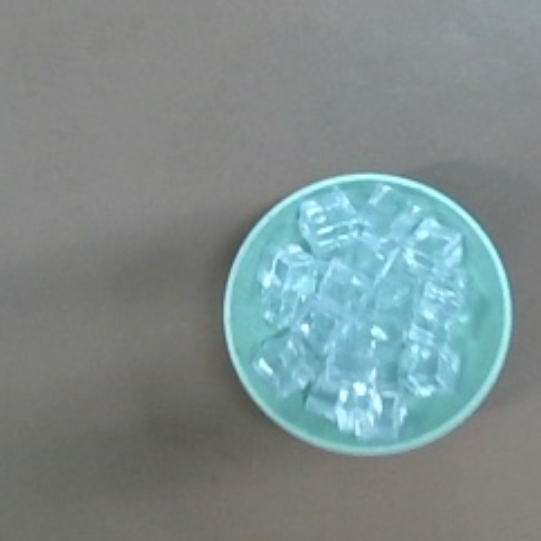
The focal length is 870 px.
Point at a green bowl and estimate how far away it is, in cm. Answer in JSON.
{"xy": [441, 414], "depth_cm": 41.1}
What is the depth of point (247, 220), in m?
0.445
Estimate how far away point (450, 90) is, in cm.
43.3
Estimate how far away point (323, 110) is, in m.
0.436
